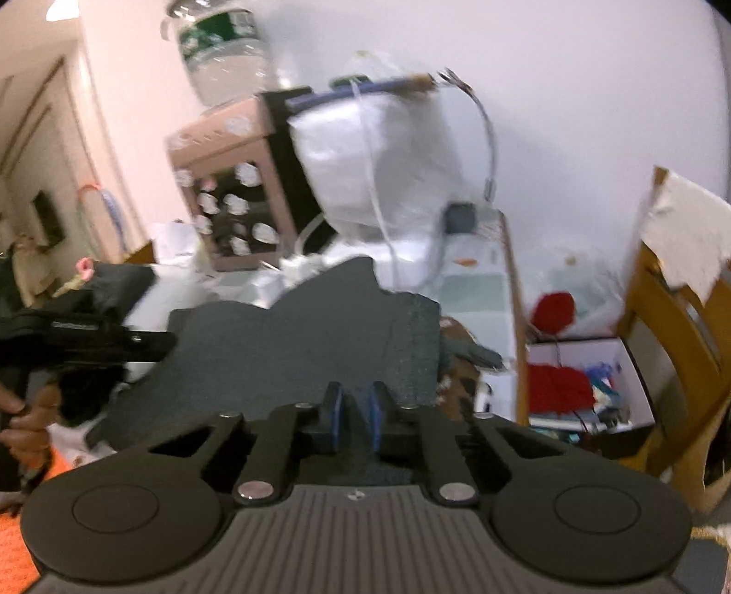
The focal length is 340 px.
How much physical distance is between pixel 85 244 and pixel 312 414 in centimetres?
381.5

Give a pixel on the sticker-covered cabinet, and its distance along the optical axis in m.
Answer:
(228,201), 0.637 m

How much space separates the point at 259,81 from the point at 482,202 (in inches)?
21.52

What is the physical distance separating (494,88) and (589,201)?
32.0cm

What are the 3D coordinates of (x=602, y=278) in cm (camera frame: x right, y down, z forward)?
(54.6, -4.8, 66.0)

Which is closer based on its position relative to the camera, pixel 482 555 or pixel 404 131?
pixel 482 555

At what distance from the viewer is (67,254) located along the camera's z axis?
2.777 metres

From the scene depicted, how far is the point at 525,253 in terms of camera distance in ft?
2.465

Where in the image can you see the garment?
(297, 349)

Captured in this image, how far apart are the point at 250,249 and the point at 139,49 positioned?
0.807 metres

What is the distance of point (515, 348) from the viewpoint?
37.5 cm

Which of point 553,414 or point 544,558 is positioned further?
point 553,414

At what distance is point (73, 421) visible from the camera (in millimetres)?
337

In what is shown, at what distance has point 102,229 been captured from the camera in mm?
2417

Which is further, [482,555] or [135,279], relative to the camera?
[135,279]

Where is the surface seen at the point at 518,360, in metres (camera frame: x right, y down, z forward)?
(0.178, 0.072, 0.369)

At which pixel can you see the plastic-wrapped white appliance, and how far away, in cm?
(370, 160), 38.6 cm

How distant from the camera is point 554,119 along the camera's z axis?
1.864ft

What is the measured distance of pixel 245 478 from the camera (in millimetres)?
58

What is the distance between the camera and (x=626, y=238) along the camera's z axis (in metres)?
0.637
